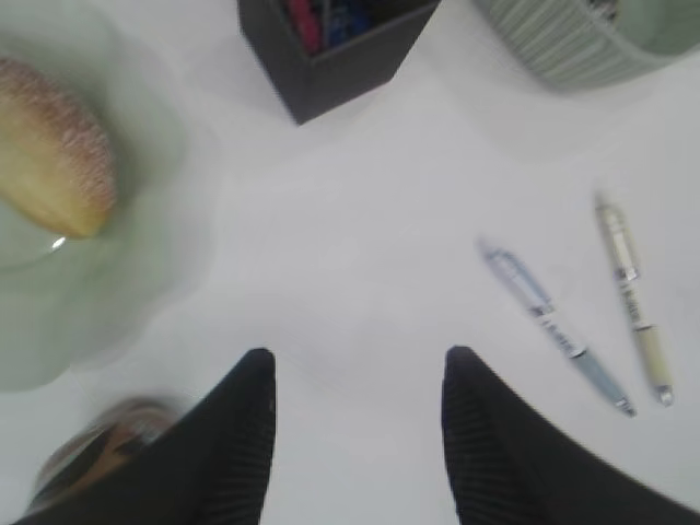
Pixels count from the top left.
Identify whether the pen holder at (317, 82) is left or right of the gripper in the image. Left.
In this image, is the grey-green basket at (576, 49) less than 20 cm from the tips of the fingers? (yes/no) No.
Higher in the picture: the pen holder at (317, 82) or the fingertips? The pen holder at (317, 82).
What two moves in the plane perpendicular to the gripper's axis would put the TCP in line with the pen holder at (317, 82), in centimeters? Left 2 cm, up 5 cm.
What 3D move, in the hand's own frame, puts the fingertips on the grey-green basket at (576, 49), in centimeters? Right 12 cm, up 7 cm, forward 22 cm.
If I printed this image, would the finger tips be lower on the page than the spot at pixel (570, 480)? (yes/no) No.
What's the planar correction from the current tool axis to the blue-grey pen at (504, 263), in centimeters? Right 9 cm, down 6 cm.
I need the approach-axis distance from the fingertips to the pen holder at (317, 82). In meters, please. 0.17 m.
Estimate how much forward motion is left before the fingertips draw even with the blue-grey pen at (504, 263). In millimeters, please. 218 mm.
